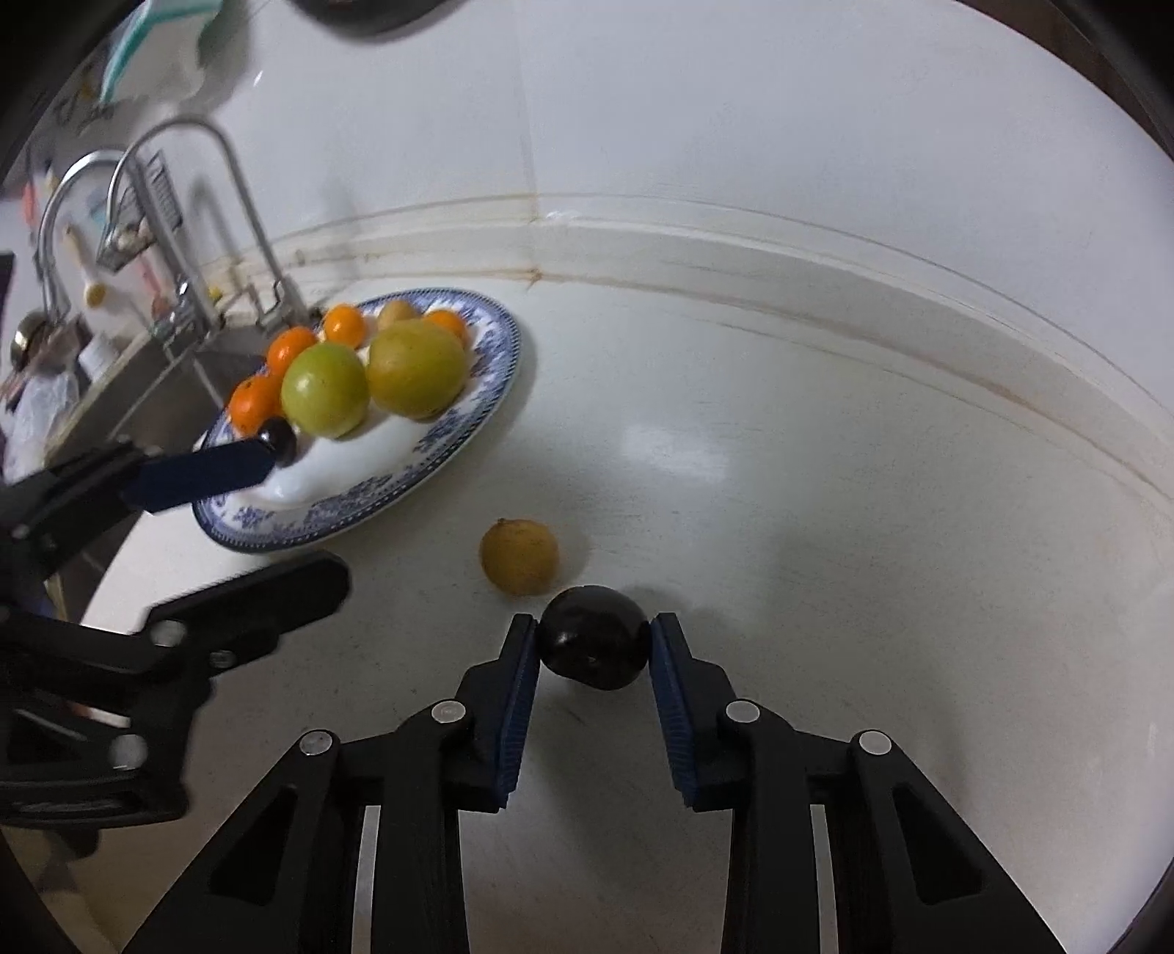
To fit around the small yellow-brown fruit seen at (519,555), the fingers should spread 2.7 centimeters.
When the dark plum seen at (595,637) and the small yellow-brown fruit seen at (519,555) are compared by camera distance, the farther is the small yellow-brown fruit.
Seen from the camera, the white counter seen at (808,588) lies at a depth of 14.4 centimeters.
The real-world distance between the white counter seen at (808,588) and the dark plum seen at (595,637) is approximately 8.4 centimeters.
